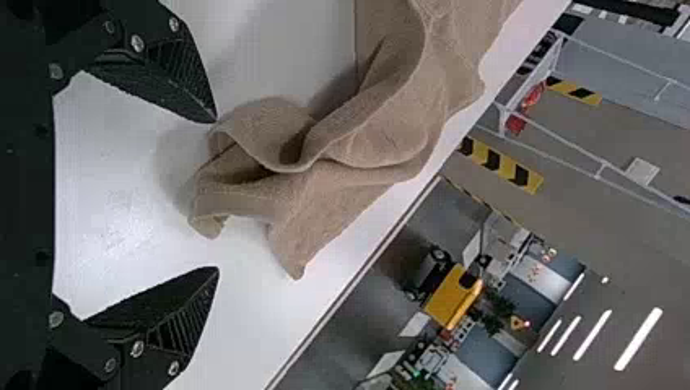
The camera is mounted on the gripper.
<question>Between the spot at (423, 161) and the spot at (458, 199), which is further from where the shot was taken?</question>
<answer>the spot at (458, 199)</answer>
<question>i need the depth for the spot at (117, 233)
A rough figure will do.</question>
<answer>23 cm</answer>
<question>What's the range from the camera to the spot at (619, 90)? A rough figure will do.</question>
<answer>203 cm</answer>
